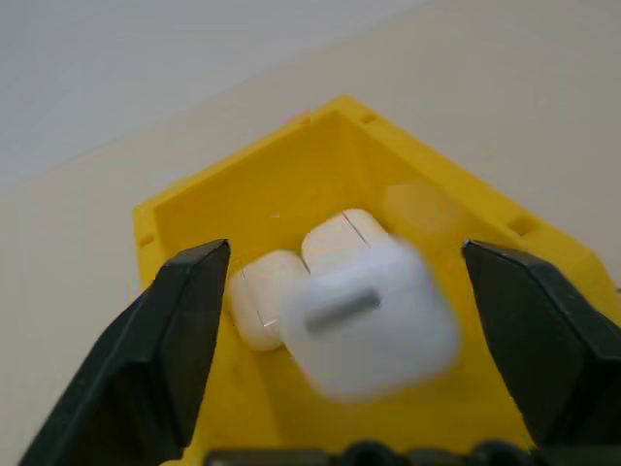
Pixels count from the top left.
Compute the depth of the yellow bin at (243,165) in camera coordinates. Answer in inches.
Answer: About 6.5 in.
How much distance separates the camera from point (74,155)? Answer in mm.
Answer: About 416 mm.
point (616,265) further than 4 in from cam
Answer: Yes.
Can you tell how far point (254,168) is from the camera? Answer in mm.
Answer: About 168 mm.
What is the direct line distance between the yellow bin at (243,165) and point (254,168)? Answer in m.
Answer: About 0.005 m.
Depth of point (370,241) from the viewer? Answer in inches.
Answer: About 6.7 in.
